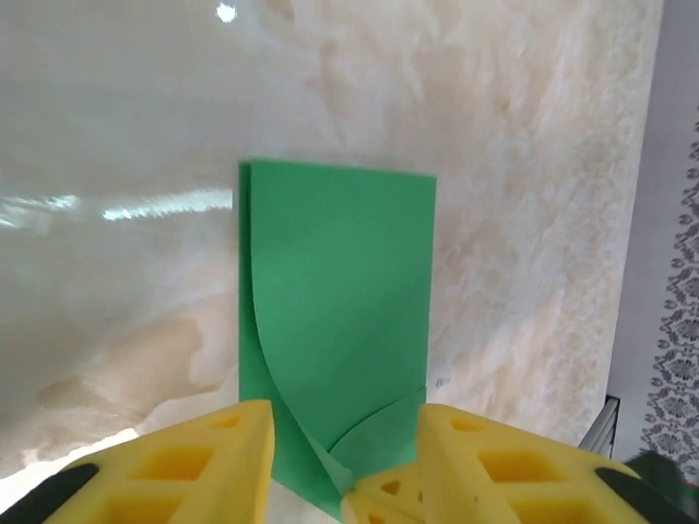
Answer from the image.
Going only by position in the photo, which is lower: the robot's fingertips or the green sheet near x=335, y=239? the robot's fingertips
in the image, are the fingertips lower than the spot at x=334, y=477 no
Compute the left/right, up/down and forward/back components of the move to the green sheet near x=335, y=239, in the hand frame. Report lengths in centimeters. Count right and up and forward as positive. (-0.4, 1.4, 7.0)
